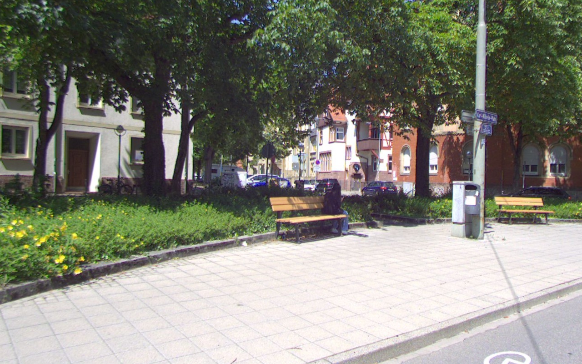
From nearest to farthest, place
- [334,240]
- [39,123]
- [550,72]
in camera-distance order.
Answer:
[334,240]
[550,72]
[39,123]

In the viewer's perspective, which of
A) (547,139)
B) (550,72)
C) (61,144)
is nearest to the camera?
(550,72)

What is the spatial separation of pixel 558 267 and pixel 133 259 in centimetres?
675

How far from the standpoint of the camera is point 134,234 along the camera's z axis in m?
6.59

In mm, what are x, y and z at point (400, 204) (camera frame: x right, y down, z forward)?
(3834, 770, 15666)

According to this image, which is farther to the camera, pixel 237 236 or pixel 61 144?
pixel 61 144

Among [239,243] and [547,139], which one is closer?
[239,243]

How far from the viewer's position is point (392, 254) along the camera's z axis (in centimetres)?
791

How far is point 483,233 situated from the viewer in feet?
35.0

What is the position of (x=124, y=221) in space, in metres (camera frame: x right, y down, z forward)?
(-2.54, 0.59, 6.98)

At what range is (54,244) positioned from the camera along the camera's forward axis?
17.3ft

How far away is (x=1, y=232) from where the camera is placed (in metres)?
5.15

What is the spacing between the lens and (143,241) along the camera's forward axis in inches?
262

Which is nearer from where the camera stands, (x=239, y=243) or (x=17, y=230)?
(x=17, y=230)

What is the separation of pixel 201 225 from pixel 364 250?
295 centimetres

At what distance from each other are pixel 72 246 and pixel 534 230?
1209cm

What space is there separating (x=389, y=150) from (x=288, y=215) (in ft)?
154

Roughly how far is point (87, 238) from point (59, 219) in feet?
1.88

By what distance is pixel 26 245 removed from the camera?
4798 millimetres

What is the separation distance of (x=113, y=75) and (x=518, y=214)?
13463 mm

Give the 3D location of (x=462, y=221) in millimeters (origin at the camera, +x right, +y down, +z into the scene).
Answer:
(4166, 915, 10819)

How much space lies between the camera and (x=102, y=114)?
87.5 feet

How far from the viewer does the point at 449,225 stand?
41.8ft
